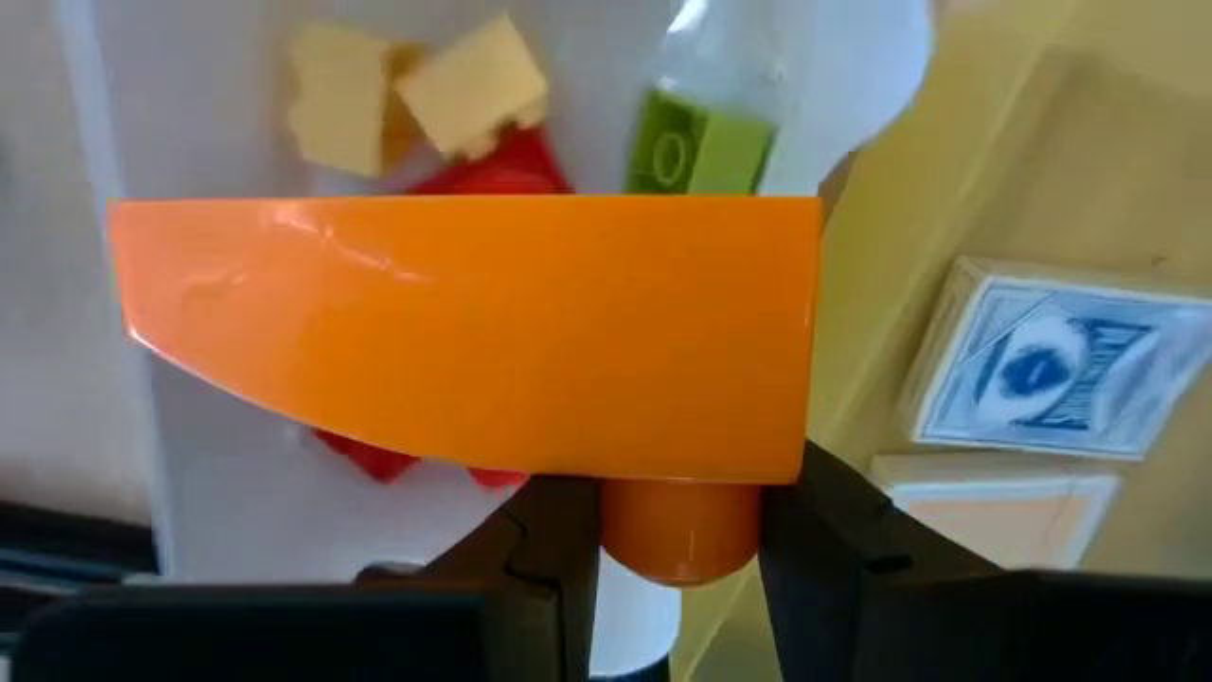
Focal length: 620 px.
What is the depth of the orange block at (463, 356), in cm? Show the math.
Actual size: about 3.5 cm
Edge pixels: (462, 462), (465, 197)
Size in pixels = sqrt((465 - 462)^2 + (462 - 197)^2) = 265 px
Depth = focal length * actual size / size in pixels = 620 * 3.5 / 265 = 8.2 cm
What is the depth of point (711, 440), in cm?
7.8
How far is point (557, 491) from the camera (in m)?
0.080
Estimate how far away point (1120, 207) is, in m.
0.200
